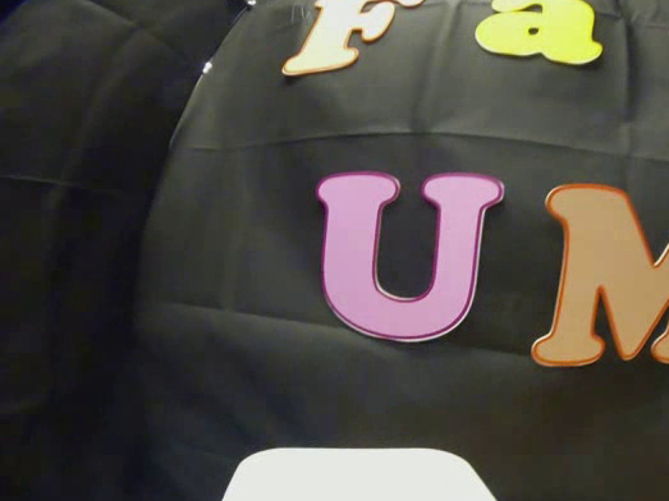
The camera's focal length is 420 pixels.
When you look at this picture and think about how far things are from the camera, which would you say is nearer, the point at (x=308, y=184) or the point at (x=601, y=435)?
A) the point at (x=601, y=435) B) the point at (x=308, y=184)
A) the point at (x=601, y=435)
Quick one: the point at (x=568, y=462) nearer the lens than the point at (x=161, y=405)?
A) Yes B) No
A) Yes
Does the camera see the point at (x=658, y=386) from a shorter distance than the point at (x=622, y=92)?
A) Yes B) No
A) Yes
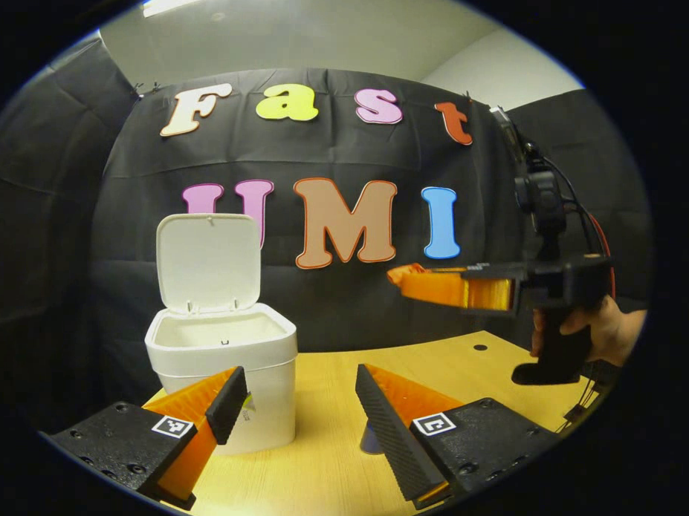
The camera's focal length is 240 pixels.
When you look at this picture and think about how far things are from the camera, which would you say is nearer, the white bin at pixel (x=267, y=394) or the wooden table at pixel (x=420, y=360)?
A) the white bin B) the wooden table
A) the white bin
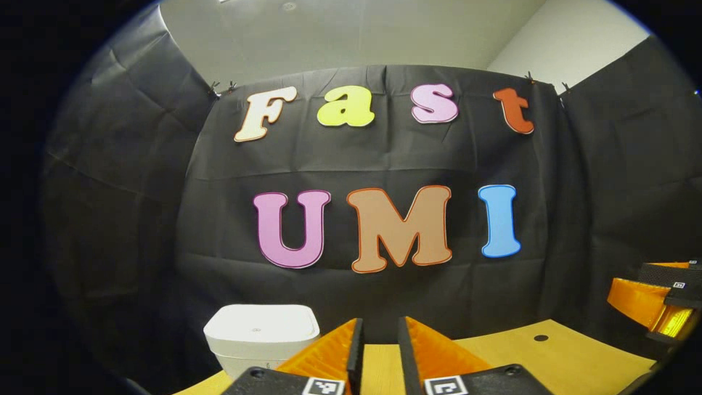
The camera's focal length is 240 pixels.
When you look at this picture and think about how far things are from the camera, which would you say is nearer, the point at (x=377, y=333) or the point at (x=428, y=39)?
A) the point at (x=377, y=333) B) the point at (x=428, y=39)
A) the point at (x=377, y=333)
